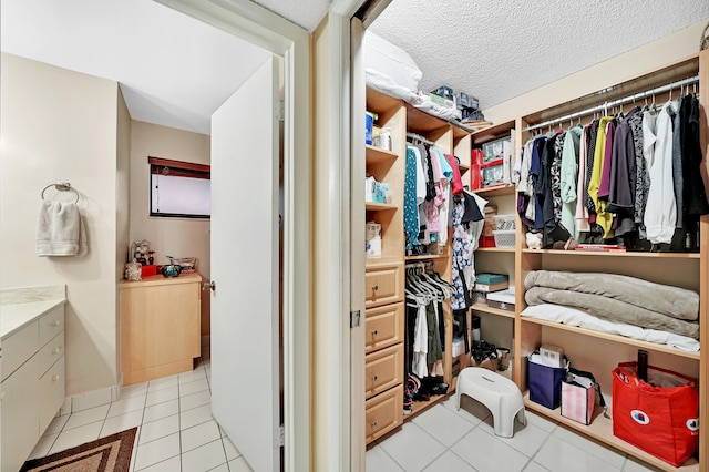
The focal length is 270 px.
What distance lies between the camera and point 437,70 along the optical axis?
201 cm

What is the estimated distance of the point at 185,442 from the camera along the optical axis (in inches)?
63.9

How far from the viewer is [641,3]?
4.62 ft

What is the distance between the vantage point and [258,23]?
94cm

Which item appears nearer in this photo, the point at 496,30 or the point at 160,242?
the point at 496,30

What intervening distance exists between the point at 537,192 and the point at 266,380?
6.76 feet

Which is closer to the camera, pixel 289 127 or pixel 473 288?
pixel 289 127

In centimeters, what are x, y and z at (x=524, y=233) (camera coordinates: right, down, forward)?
(132, -2, 206)

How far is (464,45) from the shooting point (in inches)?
68.8

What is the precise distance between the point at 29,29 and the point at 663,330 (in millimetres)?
3900

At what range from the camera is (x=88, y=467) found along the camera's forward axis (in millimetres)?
1433

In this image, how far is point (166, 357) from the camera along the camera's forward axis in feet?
7.83

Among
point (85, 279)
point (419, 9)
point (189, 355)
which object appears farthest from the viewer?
point (189, 355)

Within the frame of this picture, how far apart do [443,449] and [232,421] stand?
1.27 meters

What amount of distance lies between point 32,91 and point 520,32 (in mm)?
3061

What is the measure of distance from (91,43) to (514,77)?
2884 millimetres

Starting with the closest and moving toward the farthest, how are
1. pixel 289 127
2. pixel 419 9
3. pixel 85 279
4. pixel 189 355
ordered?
pixel 289 127 → pixel 419 9 → pixel 85 279 → pixel 189 355

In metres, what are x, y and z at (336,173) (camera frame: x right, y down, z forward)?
(-0.07, -0.23, 0.96)

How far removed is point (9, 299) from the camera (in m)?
1.51

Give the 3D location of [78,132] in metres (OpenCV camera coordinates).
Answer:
(-1.90, -0.71, 1.83)

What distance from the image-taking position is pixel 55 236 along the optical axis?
1.65 metres

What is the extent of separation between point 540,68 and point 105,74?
10.4 feet

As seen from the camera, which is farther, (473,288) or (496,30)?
(473,288)
